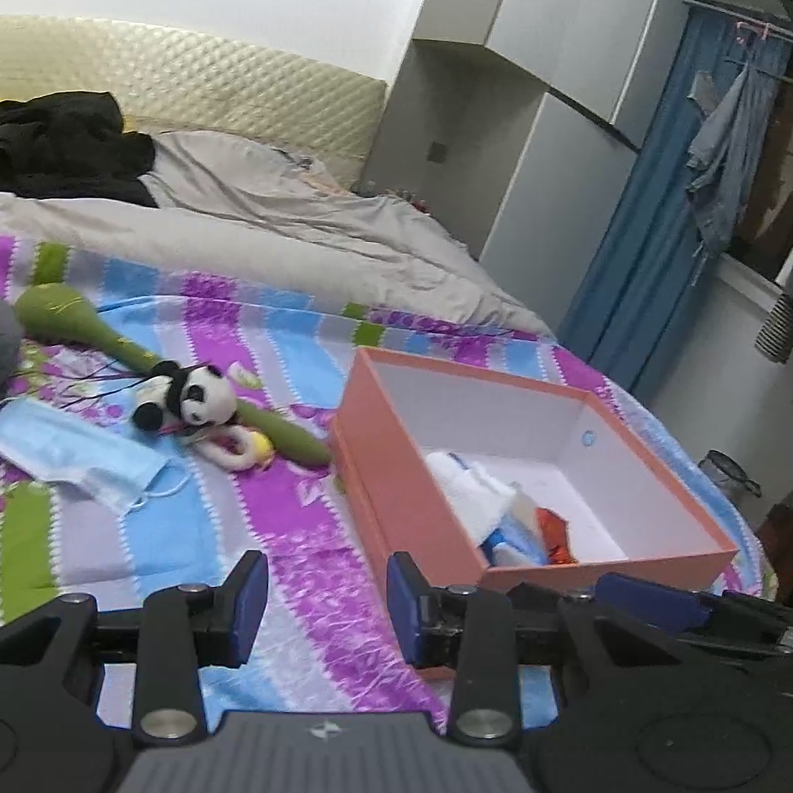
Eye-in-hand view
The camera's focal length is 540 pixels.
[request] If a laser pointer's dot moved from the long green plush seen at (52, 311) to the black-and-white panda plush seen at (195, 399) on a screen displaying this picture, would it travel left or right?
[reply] right
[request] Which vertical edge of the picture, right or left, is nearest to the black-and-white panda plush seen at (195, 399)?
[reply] left
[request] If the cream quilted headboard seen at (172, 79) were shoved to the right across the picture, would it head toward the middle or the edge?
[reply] the middle
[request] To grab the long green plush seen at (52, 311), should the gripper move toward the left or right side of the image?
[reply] left
